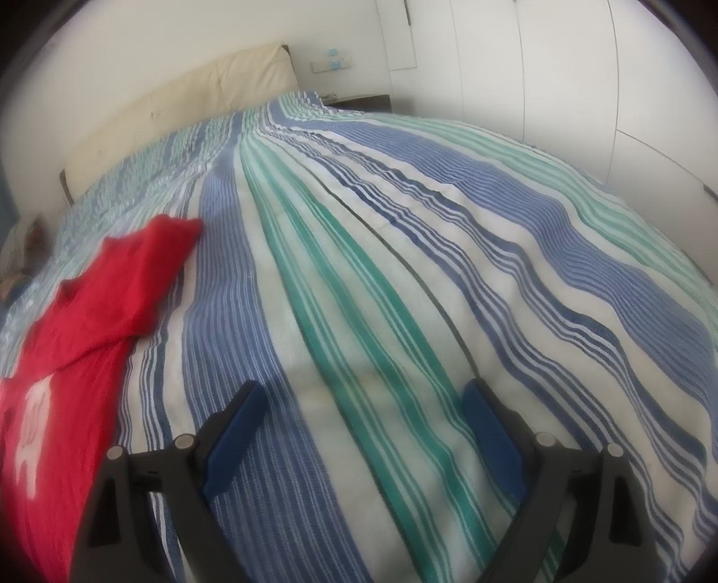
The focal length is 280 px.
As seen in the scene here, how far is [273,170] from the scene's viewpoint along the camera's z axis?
285 millimetres

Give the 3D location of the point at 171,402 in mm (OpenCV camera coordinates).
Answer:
(-92, 44, 105)

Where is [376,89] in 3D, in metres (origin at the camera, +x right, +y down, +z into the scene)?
(0.098, -1.502, 1.448)

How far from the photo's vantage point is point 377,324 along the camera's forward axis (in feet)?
0.386

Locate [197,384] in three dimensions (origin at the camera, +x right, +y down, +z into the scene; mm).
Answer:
(-77, 35, 110)

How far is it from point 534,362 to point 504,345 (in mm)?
15

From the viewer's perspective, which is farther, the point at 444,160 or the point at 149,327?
the point at 444,160

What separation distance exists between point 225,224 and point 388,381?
20.9 cm

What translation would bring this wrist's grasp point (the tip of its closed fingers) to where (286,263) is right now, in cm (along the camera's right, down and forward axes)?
(-4.7, -6.4, 3.2)

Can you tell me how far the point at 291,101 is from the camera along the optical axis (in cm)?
103.1

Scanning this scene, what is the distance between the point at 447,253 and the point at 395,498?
117 mm

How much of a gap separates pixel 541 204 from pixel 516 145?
12.9cm

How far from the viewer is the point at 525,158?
0.650 ft

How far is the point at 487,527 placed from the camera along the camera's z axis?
2.38 inches

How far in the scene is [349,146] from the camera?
28.3 centimetres

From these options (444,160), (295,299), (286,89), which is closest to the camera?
(295,299)

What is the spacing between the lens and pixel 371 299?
0.128m

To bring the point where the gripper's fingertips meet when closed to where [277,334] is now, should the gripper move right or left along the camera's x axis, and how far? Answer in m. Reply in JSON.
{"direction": "left", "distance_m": 0.040}

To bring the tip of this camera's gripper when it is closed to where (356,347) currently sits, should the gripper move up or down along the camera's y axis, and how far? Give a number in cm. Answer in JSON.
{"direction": "up", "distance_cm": 2.1}

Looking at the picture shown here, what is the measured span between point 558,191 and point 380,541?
0.239 metres

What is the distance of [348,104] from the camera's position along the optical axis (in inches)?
46.18

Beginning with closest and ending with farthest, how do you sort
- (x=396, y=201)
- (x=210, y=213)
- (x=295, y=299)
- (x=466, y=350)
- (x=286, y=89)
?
(x=466, y=350)
(x=295, y=299)
(x=396, y=201)
(x=210, y=213)
(x=286, y=89)

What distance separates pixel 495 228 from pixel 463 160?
0.104 m

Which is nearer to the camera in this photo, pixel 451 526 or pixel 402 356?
pixel 451 526

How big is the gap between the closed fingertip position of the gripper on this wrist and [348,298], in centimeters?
4.3

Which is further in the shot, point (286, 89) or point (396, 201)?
point (286, 89)

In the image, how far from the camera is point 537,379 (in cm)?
8.8
